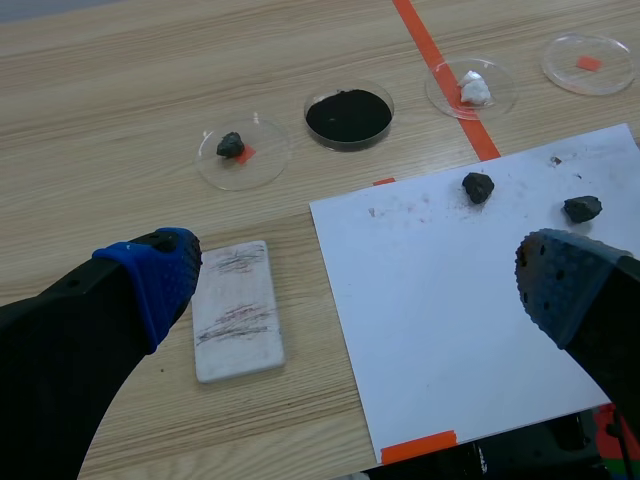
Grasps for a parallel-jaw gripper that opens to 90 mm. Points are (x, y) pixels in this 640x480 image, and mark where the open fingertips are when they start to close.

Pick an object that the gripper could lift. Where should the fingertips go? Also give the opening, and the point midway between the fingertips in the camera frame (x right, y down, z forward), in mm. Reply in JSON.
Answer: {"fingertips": [[450, 180], [502, 199]], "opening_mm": 46, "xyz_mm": [132, -50, 340]}

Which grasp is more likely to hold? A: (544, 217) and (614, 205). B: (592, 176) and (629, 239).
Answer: A

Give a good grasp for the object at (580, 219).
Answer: [[553, 195], [603, 228]]

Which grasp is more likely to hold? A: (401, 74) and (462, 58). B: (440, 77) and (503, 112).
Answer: B

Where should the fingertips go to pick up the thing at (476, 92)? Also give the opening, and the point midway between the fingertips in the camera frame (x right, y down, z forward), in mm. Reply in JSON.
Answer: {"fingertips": [[448, 98], [491, 87]], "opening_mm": 47, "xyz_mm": [149, -157, 397]}

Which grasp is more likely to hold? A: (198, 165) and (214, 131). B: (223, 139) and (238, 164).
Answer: B

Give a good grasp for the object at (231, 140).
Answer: [[218, 139], [246, 164]]

